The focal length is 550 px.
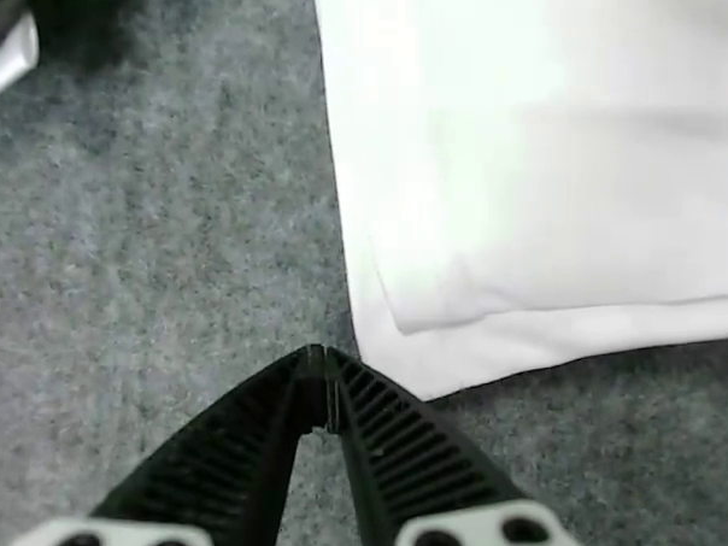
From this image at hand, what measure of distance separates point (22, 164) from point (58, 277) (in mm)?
30

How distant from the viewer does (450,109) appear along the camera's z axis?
128 millimetres

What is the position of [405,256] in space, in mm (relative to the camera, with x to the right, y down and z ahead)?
(10, -4, 128)

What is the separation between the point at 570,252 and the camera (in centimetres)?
12.7

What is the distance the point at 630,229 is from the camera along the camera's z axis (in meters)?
0.127

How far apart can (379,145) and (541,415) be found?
74mm

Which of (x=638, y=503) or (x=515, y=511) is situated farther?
(x=638, y=503)

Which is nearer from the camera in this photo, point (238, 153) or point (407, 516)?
point (407, 516)

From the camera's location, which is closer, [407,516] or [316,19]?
[407,516]

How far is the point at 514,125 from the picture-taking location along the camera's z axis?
5.00 inches

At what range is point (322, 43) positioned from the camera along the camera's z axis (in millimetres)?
129

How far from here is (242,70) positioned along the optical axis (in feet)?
0.428

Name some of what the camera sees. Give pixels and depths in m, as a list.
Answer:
- white shirt [516, 170]: 0.127 m

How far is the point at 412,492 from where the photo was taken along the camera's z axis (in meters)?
0.084

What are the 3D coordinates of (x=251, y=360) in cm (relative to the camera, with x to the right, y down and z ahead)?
(-2.8, 2.2, 13.4)

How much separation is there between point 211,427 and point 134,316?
0.169ft

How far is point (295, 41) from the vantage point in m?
0.129
